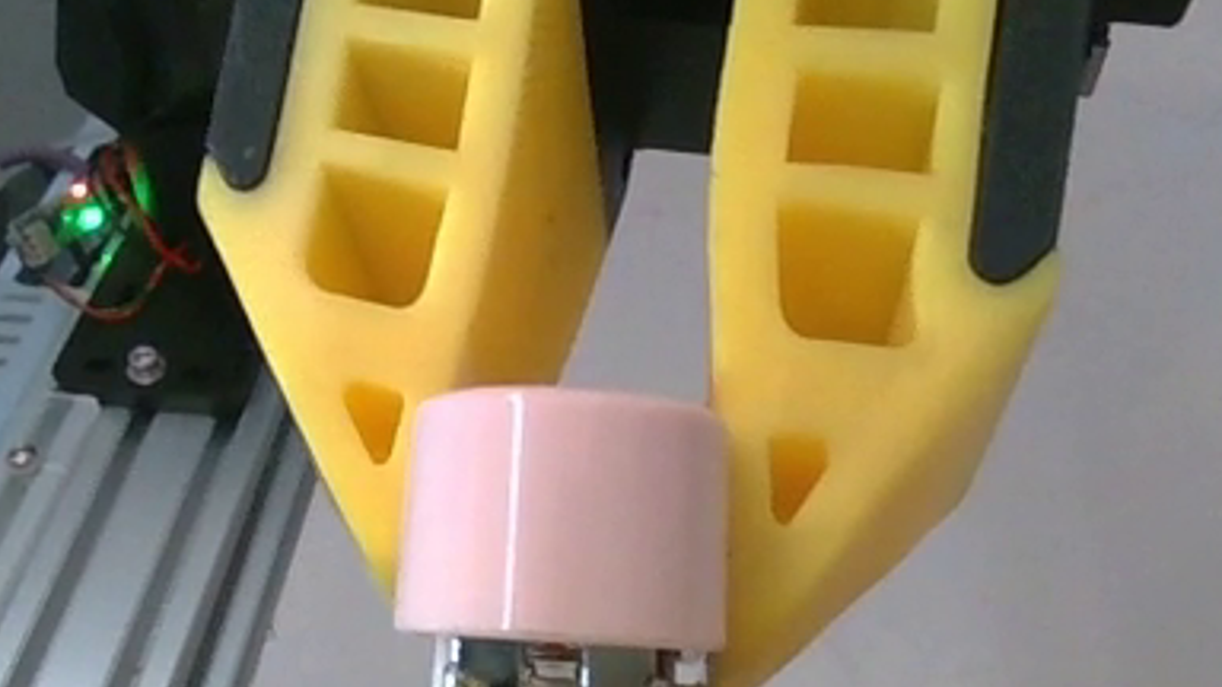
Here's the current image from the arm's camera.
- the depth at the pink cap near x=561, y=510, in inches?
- Its depth is about 3.0 in.
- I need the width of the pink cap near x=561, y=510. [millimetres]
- Best guess: 21 mm.
